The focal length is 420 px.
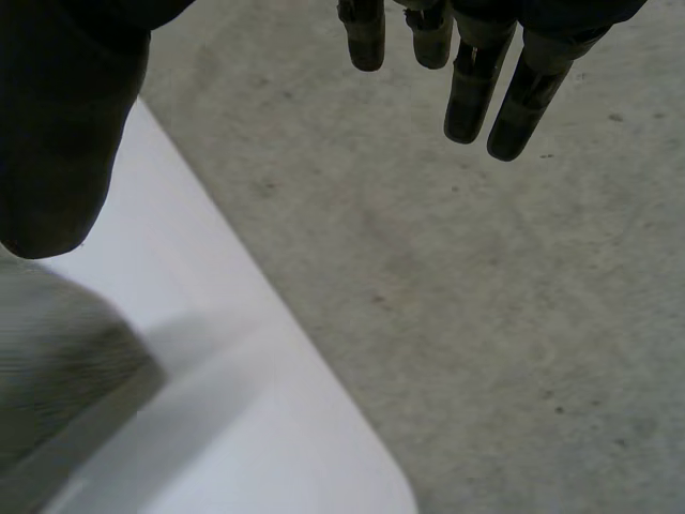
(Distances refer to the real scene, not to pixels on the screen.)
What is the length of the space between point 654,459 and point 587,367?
0.127 metres

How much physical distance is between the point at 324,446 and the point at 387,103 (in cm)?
39.6

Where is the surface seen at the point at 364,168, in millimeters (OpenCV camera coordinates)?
(32, -106, 527)

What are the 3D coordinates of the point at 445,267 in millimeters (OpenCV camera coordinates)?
(130, 17, 515)

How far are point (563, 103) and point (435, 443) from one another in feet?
1.433

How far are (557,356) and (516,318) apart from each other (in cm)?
6.3

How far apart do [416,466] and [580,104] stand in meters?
0.480

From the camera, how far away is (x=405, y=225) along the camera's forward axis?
1.711ft

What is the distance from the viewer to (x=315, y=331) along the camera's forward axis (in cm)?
55.9

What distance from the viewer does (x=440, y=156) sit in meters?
0.505

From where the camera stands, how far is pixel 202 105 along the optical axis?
569 mm

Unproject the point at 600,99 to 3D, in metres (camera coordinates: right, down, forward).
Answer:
(0.289, -0.170, 0.460)

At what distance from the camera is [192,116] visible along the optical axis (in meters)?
0.574

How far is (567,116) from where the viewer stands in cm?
46.9

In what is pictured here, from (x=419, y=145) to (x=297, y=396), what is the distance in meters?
0.322

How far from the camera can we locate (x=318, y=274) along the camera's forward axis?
1.812 ft

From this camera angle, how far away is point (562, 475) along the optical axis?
50.4cm

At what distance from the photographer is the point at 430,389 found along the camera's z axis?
0.532m
